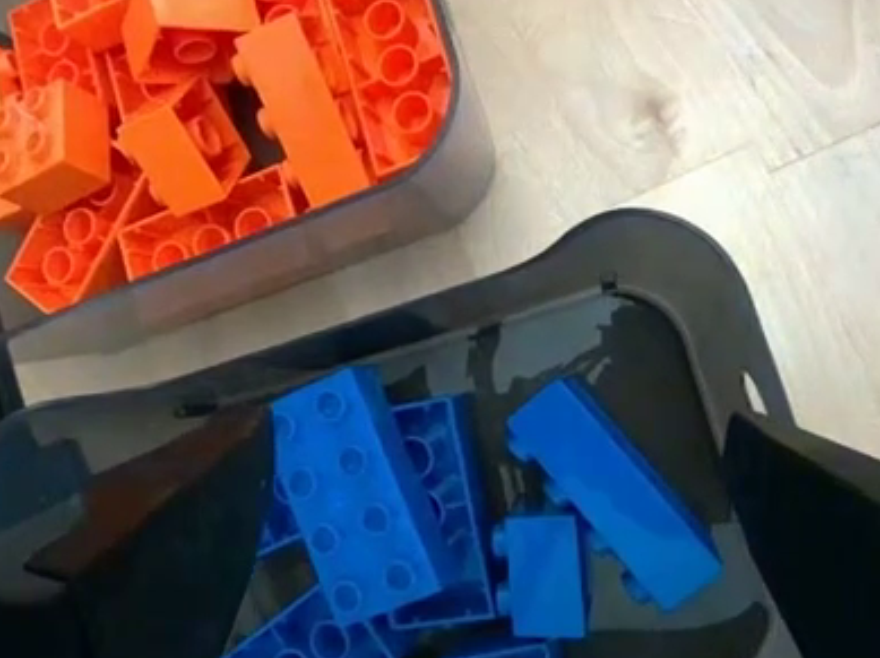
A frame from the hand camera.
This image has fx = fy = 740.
Prompt: Next, the distance between the blue block at (564, 437) and the bright blue studded plastic brick at (544, 600).
Response: ~45 mm

Prompt: i wonder if the bright blue studded plastic brick at (544, 600) is wider than 40 mm
Response: no

Prompt: I'm wondering whether the blue block at (564, 437) is less wide than 9 mm.
Response: no

